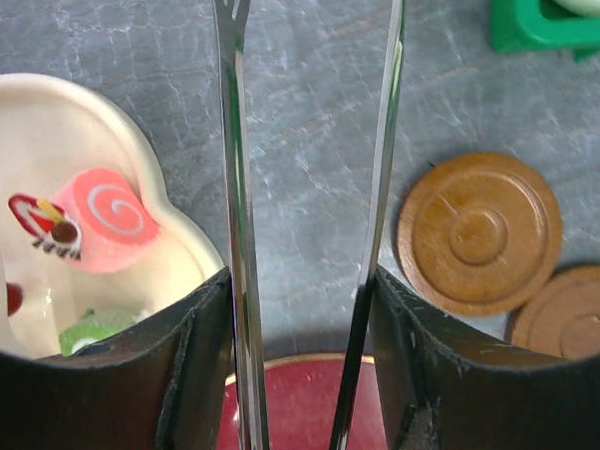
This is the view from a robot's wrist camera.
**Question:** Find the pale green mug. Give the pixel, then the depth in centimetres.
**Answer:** Not visible

